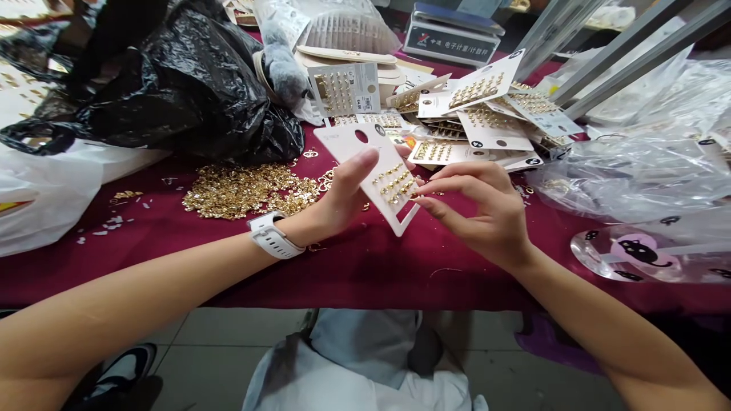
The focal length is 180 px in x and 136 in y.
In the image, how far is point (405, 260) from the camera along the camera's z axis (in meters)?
0.199

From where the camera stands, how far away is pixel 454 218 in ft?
0.462

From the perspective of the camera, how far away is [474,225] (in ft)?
0.448

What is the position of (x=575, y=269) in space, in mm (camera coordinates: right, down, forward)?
(260, 109, 228)

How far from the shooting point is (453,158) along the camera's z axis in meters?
0.259

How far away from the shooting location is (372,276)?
18.7cm

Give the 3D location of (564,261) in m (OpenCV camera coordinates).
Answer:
(0.250, 0.096, 0.231)

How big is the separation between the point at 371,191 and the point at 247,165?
0.199 meters

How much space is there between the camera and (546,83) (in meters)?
0.398

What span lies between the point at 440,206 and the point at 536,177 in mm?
265

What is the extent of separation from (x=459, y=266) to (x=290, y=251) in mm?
181

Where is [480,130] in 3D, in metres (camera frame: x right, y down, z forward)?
(0.145, -0.131, 0.237)

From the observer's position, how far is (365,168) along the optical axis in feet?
0.326

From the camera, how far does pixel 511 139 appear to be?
0.764 feet

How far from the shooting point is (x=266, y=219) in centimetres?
14.4
